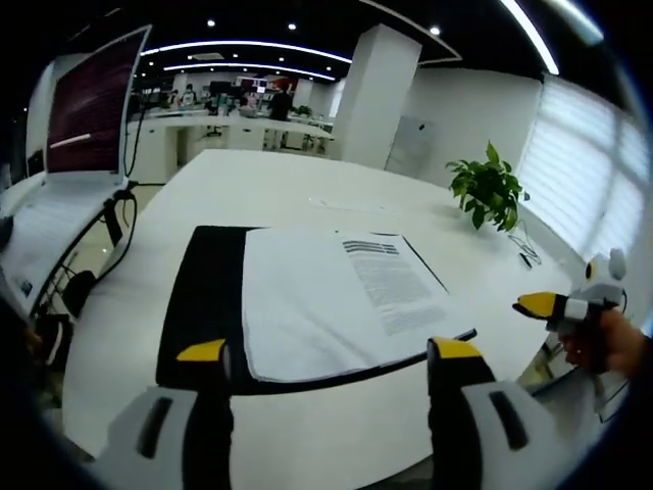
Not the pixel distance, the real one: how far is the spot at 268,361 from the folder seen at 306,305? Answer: 99 mm
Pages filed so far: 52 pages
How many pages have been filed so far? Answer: So far, 52 pages have been filed.
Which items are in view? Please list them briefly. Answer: Folder, papers, plant, tables, pillar, gripper, hand, window blinds.
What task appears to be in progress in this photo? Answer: The gripper appears to be handling a folder of papers that lies open on a table.
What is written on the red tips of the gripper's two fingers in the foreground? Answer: The tips are yellow, with no visible writing.
